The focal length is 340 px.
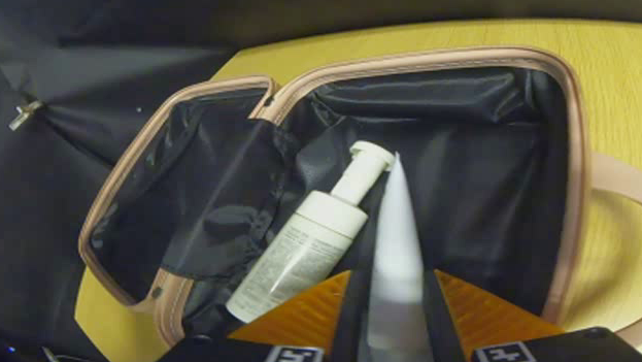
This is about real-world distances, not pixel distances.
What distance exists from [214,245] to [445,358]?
0.203 meters

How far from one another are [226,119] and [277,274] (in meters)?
0.199

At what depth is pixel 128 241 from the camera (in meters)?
0.327

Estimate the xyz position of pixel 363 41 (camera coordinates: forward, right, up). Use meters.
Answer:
(0.378, 0.048, 0.199)

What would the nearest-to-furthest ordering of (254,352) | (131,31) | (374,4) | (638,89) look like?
1. (254,352)
2. (638,89)
3. (374,4)
4. (131,31)

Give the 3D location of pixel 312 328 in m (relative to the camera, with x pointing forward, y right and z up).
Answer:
(0.100, -0.005, -0.056)

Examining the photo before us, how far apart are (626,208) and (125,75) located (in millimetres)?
706

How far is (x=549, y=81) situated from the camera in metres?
0.159

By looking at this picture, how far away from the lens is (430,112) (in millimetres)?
236

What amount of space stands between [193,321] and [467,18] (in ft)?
1.393

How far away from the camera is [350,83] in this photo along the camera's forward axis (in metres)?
0.270

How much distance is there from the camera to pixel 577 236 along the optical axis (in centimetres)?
10.9

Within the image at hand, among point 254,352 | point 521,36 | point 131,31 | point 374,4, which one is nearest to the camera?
point 254,352

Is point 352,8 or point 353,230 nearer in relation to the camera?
point 353,230

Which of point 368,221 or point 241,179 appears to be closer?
point 368,221

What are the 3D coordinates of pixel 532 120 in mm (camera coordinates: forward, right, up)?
(187, 143, 46)

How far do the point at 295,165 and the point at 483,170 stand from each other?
0.159 m

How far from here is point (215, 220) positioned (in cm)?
25.0

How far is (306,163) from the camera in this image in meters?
0.287

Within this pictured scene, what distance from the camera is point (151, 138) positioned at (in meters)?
0.403

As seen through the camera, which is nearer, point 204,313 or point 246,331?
point 246,331

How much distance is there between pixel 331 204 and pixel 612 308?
7.89 inches

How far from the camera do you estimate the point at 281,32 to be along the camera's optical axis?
425 mm
